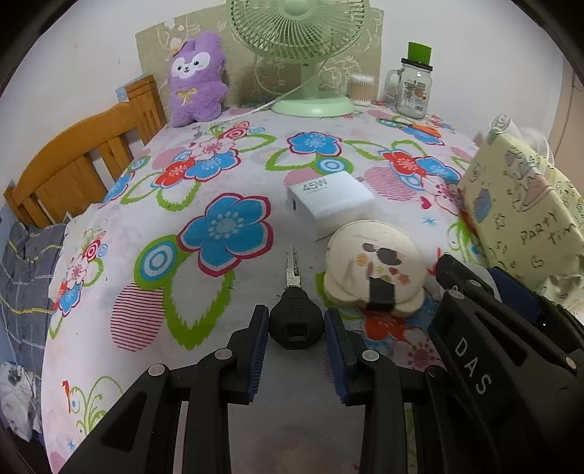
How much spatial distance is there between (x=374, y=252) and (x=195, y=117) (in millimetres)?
444

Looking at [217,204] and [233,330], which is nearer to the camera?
[233,330]

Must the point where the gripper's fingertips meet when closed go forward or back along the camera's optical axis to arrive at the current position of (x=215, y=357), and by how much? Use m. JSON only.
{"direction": "back", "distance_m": 0.060}

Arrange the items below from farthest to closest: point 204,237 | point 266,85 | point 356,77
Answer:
point 266,85 → point 356,77 → point 204,237

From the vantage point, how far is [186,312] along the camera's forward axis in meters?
0.137

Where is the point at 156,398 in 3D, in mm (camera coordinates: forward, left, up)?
(48, 42, -44)

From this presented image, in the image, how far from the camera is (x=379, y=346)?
0.120 metres

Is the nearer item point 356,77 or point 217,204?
point 217,204

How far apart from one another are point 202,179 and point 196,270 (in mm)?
129

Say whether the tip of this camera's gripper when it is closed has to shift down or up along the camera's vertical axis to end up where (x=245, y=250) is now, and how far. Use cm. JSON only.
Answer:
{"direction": "up", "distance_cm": 3.8}

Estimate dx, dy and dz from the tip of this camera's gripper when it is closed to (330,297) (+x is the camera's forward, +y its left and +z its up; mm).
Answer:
(7, -23, 8)

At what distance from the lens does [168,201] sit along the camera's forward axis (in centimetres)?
21.3

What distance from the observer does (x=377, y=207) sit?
0.637 feet

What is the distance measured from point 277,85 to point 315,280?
513mm

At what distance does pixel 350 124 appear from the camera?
32.5 cm

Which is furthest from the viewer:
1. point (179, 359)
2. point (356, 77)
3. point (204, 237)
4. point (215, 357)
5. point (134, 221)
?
point (356, 77)

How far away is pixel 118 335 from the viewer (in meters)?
0.123

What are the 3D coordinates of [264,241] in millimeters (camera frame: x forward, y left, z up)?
(173, 23, 11)

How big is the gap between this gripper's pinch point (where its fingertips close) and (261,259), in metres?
0.050

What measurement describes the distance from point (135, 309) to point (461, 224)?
303 mm

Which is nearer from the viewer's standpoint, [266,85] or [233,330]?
[233,330]

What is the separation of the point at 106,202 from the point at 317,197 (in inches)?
11.68

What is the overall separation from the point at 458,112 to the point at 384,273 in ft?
2.480

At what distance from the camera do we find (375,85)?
435 mm

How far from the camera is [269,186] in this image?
0.216 m

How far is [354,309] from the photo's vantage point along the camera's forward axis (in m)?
0.136

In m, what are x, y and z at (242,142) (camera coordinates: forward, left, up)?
(0.289, 0.075, 0.162)
